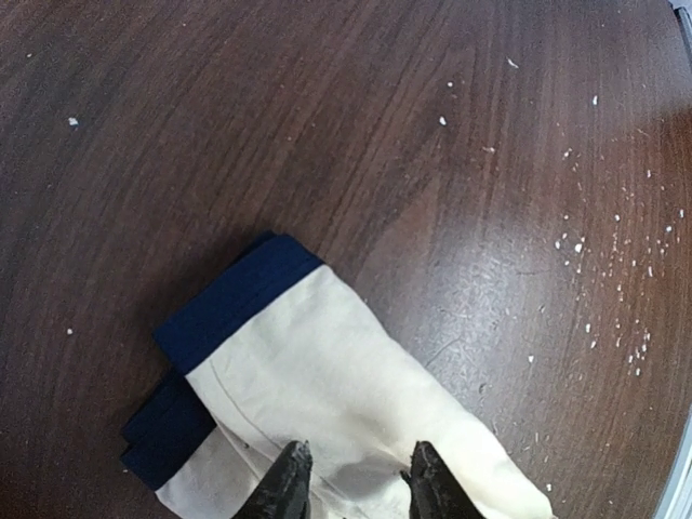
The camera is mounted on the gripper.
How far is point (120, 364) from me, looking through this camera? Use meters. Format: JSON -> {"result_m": 0.103}
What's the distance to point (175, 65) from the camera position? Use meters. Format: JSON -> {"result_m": 0.116}
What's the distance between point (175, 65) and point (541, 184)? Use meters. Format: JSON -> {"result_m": 0.168}
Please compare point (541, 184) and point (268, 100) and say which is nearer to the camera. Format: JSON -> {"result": "point (268, 100)"}
